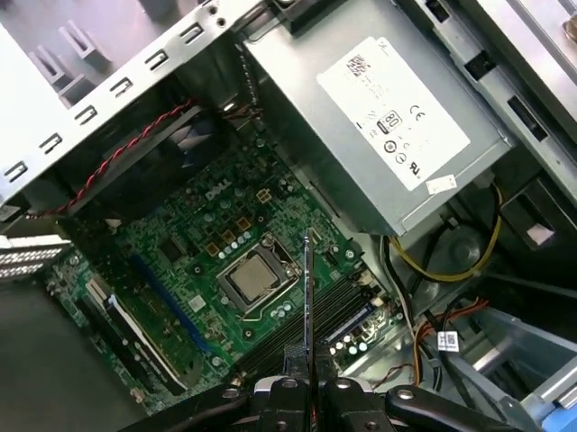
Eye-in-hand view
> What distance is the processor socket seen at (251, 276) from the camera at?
It's about 32.3 cm away.
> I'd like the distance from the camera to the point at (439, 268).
The point at (439, 268) sits about 33.8 cm away.
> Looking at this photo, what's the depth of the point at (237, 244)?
I'd say 32.7 cm.
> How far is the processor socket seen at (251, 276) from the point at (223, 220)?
Roughly 5.8 cm.
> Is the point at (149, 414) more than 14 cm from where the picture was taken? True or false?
True.
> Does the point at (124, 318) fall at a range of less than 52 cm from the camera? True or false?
True.
